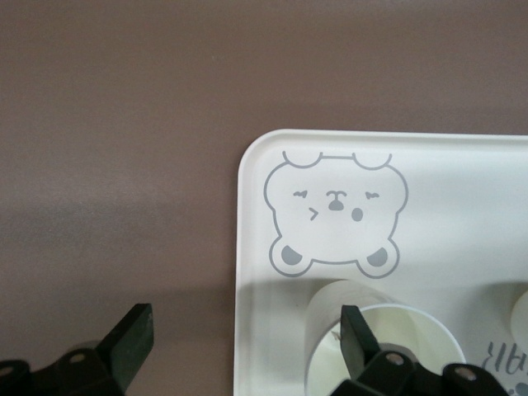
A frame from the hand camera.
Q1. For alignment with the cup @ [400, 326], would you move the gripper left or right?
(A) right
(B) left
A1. (A)

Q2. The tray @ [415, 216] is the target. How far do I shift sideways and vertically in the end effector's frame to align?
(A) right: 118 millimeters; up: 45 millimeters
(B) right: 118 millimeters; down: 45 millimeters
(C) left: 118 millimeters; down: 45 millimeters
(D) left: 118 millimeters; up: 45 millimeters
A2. (A)

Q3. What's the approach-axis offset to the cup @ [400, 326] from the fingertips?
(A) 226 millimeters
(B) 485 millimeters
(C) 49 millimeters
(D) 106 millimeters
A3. (C)

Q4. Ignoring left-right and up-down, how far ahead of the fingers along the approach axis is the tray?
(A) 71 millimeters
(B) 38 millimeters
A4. (A)

